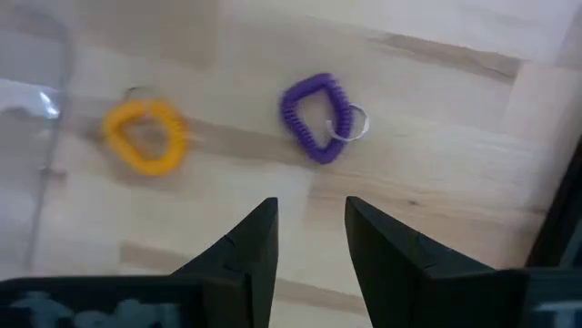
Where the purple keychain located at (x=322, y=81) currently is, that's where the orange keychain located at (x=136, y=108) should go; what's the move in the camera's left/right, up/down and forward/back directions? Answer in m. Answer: 0.121 metres right; 0.014 metres up; 0.015 metres back
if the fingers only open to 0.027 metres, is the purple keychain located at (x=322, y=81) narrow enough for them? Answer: No
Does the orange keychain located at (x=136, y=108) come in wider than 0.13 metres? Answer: No
